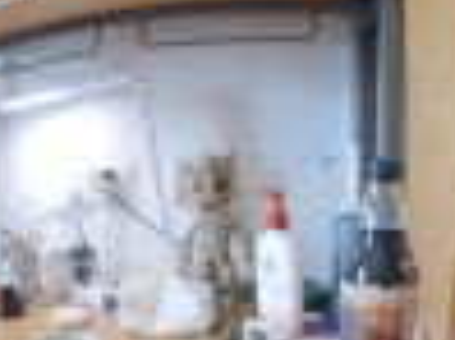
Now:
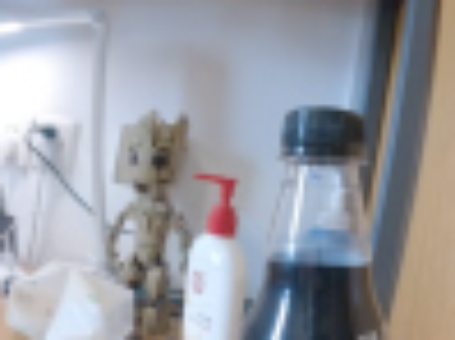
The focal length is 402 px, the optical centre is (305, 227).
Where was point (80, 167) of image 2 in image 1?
[142, 199]
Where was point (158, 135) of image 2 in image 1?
[216, 166]
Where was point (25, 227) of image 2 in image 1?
[101, 255]
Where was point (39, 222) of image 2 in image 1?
[111, 249]
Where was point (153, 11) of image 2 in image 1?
[179, 65]
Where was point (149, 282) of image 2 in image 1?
[223, 276]
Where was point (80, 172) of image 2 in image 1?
[143, 203]
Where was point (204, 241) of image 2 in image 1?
[267, 236]
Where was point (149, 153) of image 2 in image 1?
[211, 181]
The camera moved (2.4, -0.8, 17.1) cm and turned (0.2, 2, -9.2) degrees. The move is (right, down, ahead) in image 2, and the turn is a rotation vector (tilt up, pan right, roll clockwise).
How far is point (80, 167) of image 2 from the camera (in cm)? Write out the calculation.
In image 1: (142, 199)
Lens distortion: too large to triangulate
Estimated depth ≈ 56.6 cm
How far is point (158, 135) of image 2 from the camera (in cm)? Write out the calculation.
In image 1: (216, 166)
Lens distortion: too large to triangulate
Estimated depth ≈ 41.2 cm
